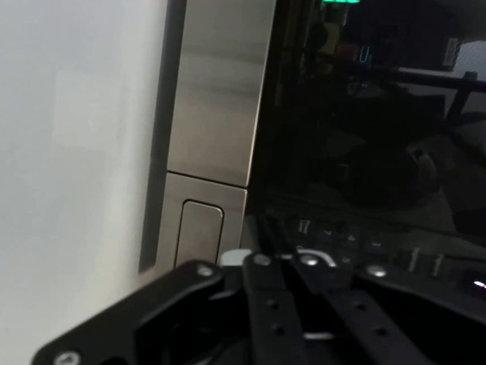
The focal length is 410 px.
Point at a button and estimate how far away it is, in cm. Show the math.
Position in the image: (199, 232)
Edges: (179, 232), (220, 238)
Size in pixels = √((220 - 179)² + (238 - 232)²) = 41 px
Actual size ≈ 3.0 cm
Distance from the camera = focal length × actual size / size in pixels = 410 × 3.0 / 41 = 30.0 cm
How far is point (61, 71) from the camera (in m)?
0.196
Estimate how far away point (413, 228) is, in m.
0.253
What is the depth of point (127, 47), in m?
0.245
